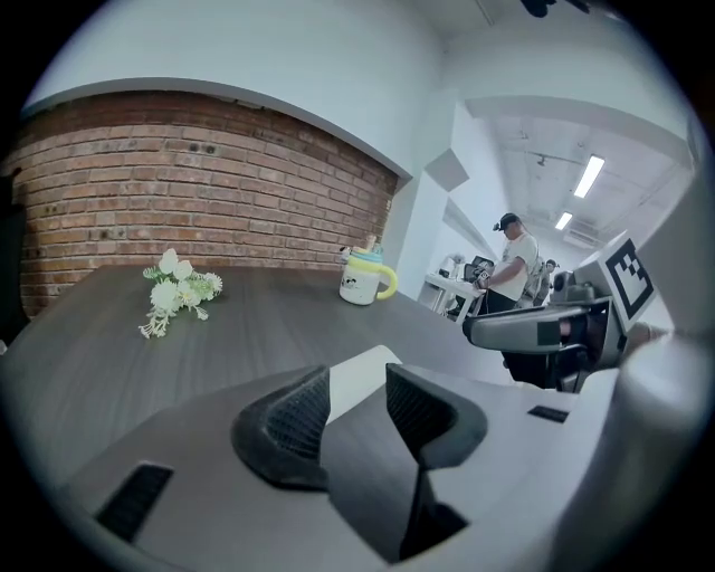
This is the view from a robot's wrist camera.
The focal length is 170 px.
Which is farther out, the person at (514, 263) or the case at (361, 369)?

person

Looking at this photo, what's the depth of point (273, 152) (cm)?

56.9

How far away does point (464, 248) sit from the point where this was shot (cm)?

218.3

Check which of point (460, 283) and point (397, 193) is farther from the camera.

point (460, 283)

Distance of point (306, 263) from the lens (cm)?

87.6

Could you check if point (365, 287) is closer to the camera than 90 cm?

Yes

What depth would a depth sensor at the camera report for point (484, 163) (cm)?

156.6

